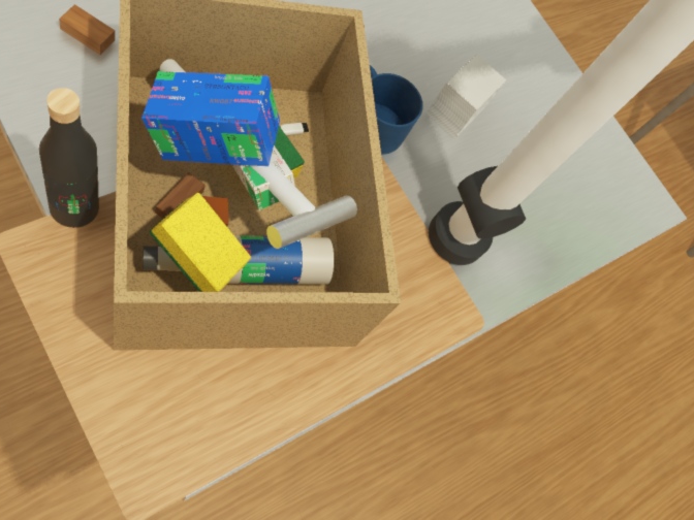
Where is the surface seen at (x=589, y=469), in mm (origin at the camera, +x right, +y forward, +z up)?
(612, 1880, -531)

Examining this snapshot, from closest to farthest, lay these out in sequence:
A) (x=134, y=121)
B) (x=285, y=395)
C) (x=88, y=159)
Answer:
(x=88, y=159) < (x=285, y=395) < (x=134, y=121)

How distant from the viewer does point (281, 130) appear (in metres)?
0.999

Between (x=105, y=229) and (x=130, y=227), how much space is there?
0.099ft

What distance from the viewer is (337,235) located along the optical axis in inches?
39.46

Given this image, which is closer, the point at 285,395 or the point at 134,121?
the point at 285,395

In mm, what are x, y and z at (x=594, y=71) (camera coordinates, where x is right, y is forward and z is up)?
(237, 714, 181)

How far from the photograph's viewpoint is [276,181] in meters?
0.848

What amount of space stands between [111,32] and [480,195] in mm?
551

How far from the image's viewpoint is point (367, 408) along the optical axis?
1776 mm

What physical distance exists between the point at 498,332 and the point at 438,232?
3.293 feet

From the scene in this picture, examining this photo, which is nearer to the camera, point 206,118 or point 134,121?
point 206,118

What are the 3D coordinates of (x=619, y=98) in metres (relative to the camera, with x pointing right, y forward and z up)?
(0.261, 0.713, 0.155)

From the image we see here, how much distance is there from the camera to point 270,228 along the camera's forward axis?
802 millimetres

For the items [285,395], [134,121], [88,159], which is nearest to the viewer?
[88,159]

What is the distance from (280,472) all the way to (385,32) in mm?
991

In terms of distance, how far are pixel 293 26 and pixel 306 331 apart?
395 millimetres

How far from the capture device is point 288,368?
91.9 cm

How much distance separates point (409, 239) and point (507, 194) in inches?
7.34

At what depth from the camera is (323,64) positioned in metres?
1.031

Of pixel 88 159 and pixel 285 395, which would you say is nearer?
pixel 88 159

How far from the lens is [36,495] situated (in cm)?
150.1

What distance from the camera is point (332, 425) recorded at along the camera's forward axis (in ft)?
5.690
